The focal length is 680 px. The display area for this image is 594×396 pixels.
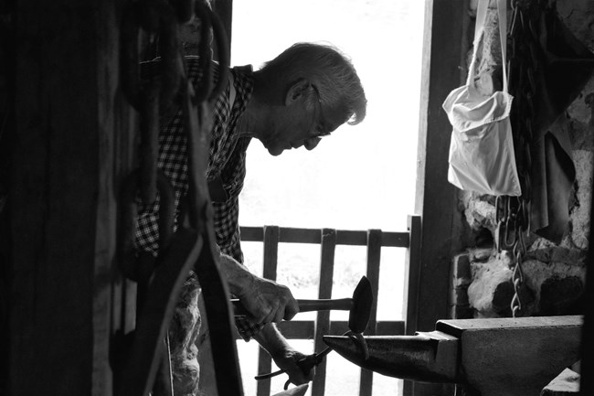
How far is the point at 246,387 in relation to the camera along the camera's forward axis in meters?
4.34

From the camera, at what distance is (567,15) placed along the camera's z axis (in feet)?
8.71

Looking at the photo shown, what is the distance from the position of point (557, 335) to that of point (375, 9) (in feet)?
19.2

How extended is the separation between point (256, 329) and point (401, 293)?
4226 millimetres

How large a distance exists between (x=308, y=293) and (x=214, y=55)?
11.5 feet

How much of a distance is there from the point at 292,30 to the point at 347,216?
1.92 m

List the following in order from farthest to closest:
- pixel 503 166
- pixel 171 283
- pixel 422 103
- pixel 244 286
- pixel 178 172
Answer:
pixel 422 103, pixel 503 166, pixel 244 286, pixel 178 172, pixel 171 283

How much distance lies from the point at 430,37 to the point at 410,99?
3.66 m

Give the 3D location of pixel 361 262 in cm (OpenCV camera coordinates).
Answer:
(61, 60, 637)

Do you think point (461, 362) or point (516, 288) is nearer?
point (461, 362)

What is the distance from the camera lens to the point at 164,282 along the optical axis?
0.68 m

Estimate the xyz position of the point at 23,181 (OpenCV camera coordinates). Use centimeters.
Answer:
(-28, -2, 69)

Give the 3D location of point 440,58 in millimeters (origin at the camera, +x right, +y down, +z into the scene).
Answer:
(672, -653, 3176)

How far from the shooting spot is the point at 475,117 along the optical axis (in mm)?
2680

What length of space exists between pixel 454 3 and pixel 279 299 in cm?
197

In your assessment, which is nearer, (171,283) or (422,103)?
(171,283)

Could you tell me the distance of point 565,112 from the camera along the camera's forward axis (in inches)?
102

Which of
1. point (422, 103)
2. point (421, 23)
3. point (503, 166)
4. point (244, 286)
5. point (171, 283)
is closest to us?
point (171, 283)

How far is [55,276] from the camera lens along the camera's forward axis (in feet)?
2.26

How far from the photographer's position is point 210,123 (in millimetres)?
805

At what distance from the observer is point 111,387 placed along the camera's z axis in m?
0.70

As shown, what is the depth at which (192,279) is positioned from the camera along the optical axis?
1938 mm

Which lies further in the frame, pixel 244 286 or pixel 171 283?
pixel 244 286
